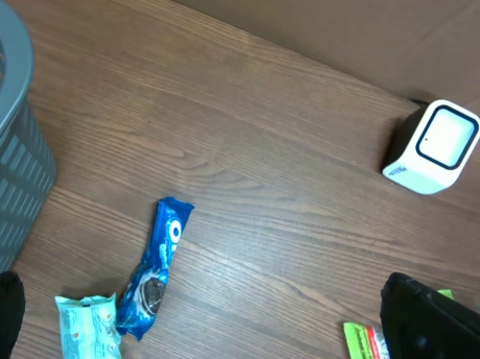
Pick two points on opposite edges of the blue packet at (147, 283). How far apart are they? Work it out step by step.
Actual span ≈ 17.8 cm
Edges: (130, 331), (179, 200)
Span in the image = √((179 − 130)² + (331 − 200)²) = 140 px
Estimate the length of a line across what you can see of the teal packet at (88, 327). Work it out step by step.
Actual span ≈ 6.7 cm
Edges: (60, 329), (114, 326)
Span in the image = √((114 − 60)² + (329 − 326)²) = 54 px
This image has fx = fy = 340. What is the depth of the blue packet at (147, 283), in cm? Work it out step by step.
Distance from the camera = focal length × actual span / span in the image = 340 × 17.8 / 140 = 43.2 cm
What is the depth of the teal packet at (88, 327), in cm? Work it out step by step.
Distance from the camera = focal length × actual span / span in the image = 340 × 6.7 / 54 = 42.2 cm
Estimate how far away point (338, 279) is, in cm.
49.9
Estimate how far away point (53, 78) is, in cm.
52.8
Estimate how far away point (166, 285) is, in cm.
46.5
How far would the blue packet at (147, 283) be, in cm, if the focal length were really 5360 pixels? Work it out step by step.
Distance from the camera = focal length × actual span / span in the image = 5360 × 17.8 / 140 = 681.5 cm
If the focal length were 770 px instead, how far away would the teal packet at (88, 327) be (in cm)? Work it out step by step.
Distance from the camera = focal length × actual span / span in the image = 770 × 6.7 / 54 = 95.5 cm
